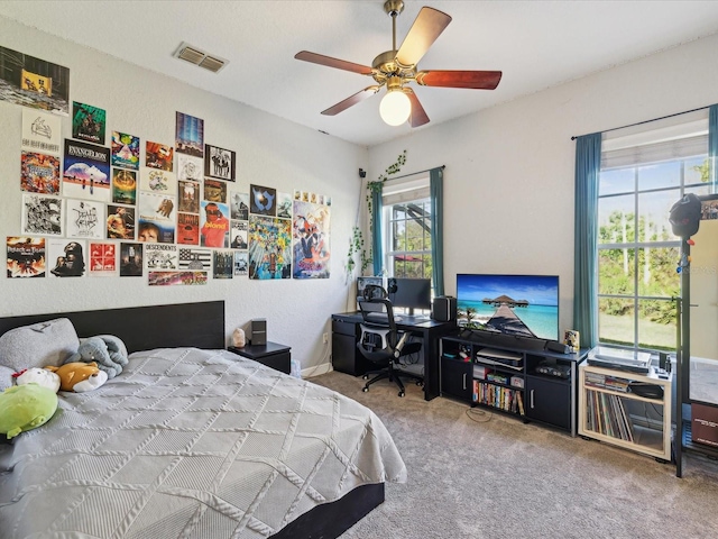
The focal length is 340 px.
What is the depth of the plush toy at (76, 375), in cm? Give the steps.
Edges: (45, 367), (107, 379)
True size ~ 37.1 cm
Apparent size = sqrt((107 - 45)**2 + (379 - 367)**2) = 63 px
Depth = focal length * true size / apparent size = 340 * 37.1 / 63 = 200.2 cm
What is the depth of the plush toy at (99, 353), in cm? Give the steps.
Edges: (79, 344), (127, 363)
True size ~ 33.4 cm
Apparent size = sqrt((127 - 79)**2 + (363 - 344)**2) = 52 px
Depth = focal length * true size / apparent size = 340 * 33.4 / 52 = 218.4 cm
